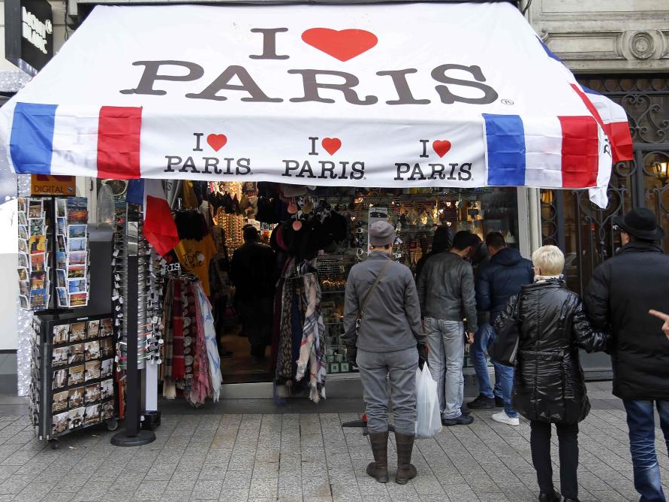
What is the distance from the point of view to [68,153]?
176 inches

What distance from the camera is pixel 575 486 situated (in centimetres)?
392

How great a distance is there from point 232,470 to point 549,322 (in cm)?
266

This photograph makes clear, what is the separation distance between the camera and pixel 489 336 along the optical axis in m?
6.36

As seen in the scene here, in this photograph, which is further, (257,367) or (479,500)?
(257,367)

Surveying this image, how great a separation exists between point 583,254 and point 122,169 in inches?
221

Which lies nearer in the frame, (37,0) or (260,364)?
(37,0)

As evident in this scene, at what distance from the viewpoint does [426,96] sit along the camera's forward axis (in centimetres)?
509

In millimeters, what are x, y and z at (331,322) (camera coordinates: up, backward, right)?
(-820, -6938, -35)

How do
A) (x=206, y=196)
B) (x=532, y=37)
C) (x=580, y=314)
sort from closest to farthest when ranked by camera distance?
(x=580, y=314) → (x=532, y=37) → (x=206, y=196)

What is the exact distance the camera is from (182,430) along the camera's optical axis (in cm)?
569

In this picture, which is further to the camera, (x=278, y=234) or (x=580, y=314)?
(x=278, y=234)

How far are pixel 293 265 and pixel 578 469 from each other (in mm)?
3325

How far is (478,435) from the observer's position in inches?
219

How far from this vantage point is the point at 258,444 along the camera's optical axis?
209 inches

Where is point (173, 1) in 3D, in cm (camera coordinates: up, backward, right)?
(268, -646, -173)

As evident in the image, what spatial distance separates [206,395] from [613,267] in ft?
13.9

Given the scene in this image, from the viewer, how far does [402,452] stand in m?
4.45

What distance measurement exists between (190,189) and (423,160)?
3172mm

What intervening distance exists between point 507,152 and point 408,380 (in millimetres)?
1931

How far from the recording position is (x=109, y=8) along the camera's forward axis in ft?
20.6

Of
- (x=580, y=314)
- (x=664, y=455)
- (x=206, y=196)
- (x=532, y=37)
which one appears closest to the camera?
(x=580, y=314)

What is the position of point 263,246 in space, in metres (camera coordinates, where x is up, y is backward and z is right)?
(0.07, -8.32, -0.98)
